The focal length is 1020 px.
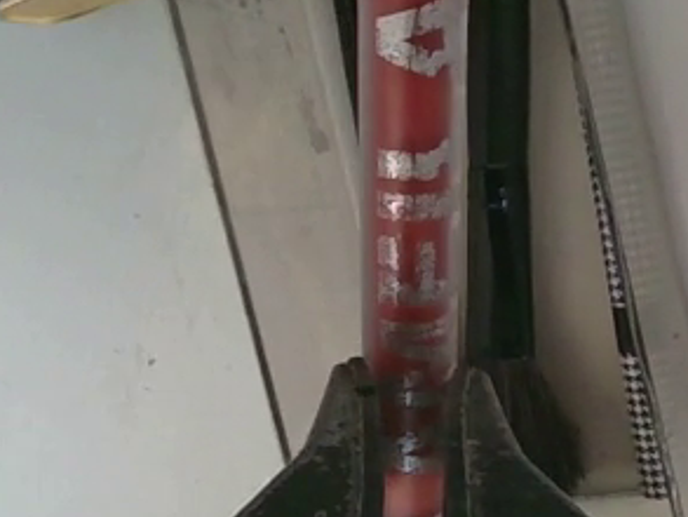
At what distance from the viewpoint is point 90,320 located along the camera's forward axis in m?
0.303

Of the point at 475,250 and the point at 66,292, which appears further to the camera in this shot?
the point at 66,292

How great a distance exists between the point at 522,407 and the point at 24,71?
0.571 ft

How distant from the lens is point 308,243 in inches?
10.45

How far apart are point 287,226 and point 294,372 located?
3.9cm

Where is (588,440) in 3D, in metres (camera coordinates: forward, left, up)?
(0.234, -0.058, -0.043)

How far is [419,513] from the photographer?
0.126 metres

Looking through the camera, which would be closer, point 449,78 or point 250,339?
point 449,78

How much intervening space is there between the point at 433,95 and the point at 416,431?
41 millimetres

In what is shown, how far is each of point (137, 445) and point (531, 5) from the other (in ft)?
0.553

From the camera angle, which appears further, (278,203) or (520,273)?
(278,203)

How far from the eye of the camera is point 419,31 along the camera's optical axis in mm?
113

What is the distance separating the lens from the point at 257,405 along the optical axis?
0.923ft

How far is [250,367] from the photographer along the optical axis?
0.921ft

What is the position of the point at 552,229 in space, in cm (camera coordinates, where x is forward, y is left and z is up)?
(23.1, -4.8, 0.7)

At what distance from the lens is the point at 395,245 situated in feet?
0.404

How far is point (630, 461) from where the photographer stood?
0.232 metres
